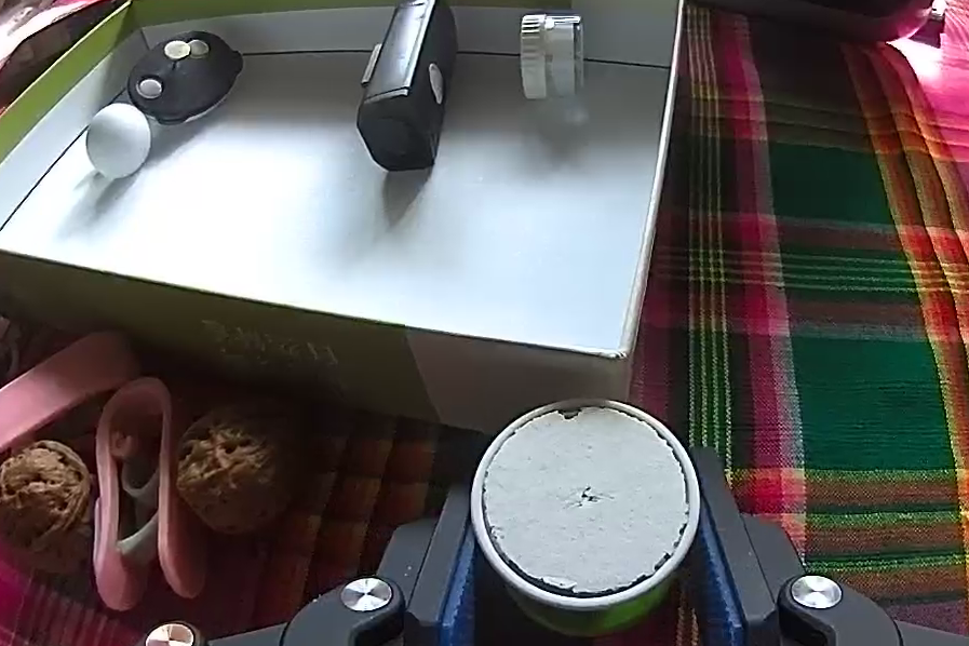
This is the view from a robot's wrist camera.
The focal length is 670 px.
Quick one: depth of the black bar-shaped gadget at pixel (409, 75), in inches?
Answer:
6.8 inches
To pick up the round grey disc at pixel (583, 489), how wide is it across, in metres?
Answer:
0.031 metres
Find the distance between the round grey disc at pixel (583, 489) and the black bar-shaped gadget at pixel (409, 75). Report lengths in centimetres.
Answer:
12.8 centimetres
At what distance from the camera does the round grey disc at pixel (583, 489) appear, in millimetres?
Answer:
97 millimetres
